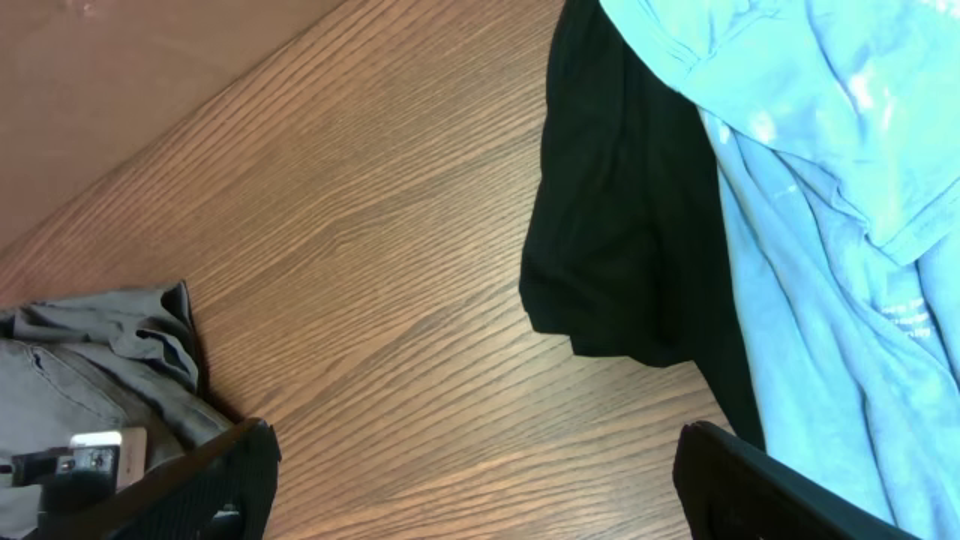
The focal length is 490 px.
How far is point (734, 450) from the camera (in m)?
0.077
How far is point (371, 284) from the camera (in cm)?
39.0
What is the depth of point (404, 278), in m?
0.382
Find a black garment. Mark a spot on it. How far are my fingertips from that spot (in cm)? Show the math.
Where the fingertips would meet: at (474, 446), depth ≈ 9.5 cm
Black garment: at (624, 270), depth ≈ 31.8 cm
Forward = object depth - fingertip depth = 31.8 - 9.5 = 22.3 cm
Right of the fingertips ≈ 9.7 cm
Down from the fingertips ≈ -3.3 cm
Straight-line distance = √(forward² + right² + down²) = √(22.3² + 9.7² + (-3.3)²) = 24.5 cm
